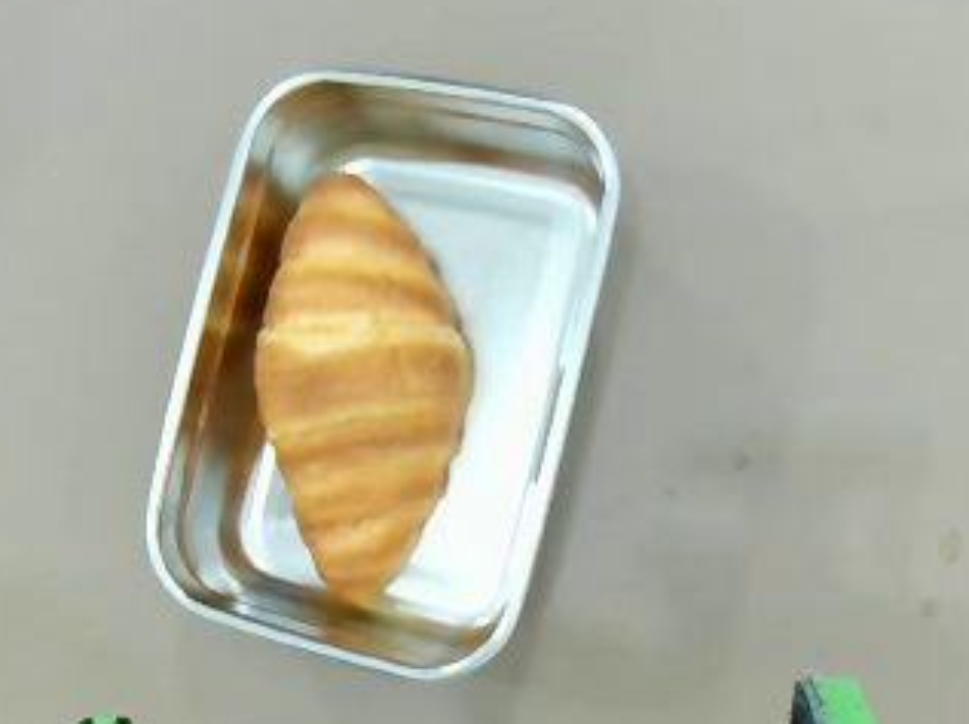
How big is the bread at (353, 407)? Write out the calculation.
True size: about 12.1 cm
Endpoints: (315, 564), (401, 217)
Apparent size = sqrt((401 - 315)^2 + (564 - 217)^2) = 357 px
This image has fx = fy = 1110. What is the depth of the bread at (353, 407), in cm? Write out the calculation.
Distance from the camera = focal length * true size / apparent size = 1110 * 12.1 / 357 = 37.6 cm
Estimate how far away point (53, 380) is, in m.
0.429
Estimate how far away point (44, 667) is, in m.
0.425
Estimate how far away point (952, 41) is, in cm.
35.6
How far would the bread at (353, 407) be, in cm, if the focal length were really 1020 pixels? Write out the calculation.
Distance from the camera = focal length * true size / apparent size = 1020 * 12.1 / 357 = 34.6 cm
